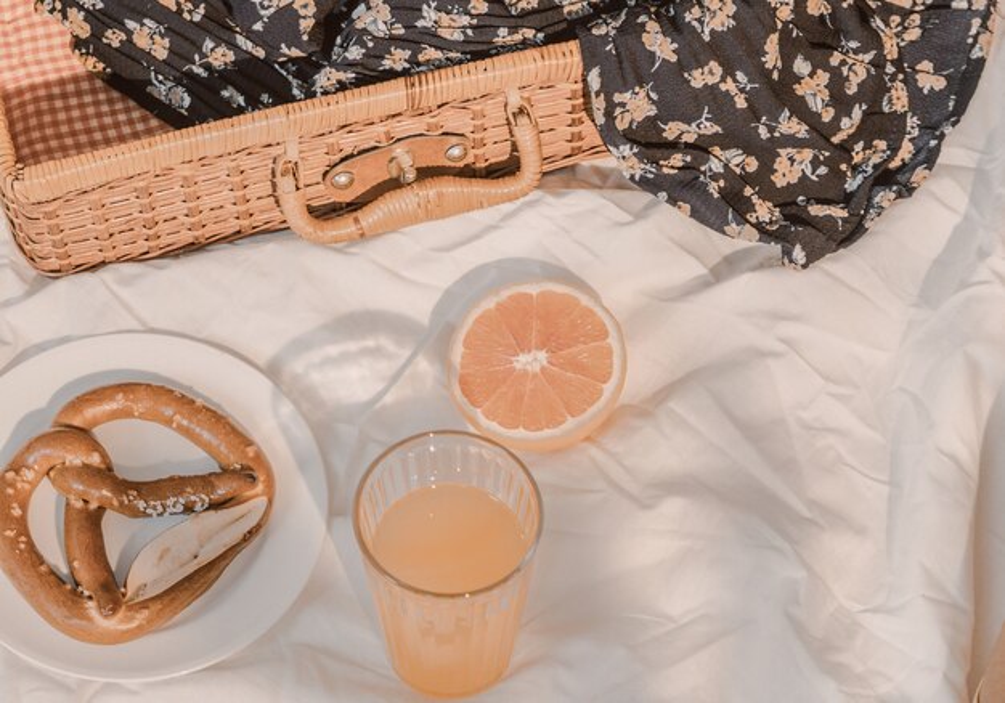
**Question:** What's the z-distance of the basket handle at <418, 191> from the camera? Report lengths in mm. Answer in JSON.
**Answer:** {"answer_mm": 987}

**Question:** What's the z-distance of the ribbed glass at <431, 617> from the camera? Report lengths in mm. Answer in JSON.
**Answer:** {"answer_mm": 822}

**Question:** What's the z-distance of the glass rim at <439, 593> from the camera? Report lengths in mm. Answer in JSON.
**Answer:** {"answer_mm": 813}

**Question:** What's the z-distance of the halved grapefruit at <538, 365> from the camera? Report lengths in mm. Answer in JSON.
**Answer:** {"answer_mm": 930}

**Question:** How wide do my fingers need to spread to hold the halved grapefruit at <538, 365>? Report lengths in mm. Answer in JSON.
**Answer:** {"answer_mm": 90}

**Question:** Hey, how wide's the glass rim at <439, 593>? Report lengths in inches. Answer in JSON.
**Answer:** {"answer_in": 3.3}

